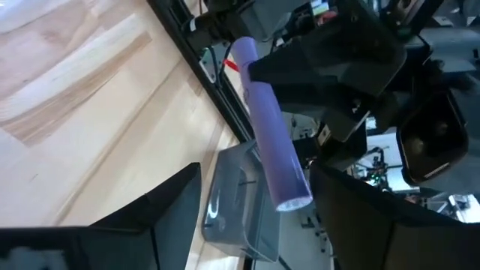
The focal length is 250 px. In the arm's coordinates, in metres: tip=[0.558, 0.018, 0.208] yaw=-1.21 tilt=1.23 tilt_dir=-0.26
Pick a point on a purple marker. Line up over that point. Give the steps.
Purple marker: at (290, 193)
Where the gripper would land: (34, 218)
Gap right in the picture ≈ 0.006 m
Gap up in the picture ≈ -0.009 m (measured parallel to the ground, though from here the point appears above the landing spot)
Picture right, in the arm's axes = (cos(yaw), sin(yaw)) = (cos(-1.21), sin(-1.21)) = (0.353, -0.936)
Picture up, in the arm's axes = (-sin(yaw), cos(yaw)) = (0.936, 0.353)
Move = gap right × picture right + gap up × picture up = 0.006 × (0.353, -0.936) + (-0.009) × (0.936, 0.353) = (-0.006, -0.009) m
New position = tip + move = (0.558, 0.018) + (-0.006, -0.009) = (0.552, 0.009) m
Length of the move = √((-0.006)² + (-0.009)²) = 0.011 m
Already lined up (within 0.02 m)? 0.011 < 0.02, so yes
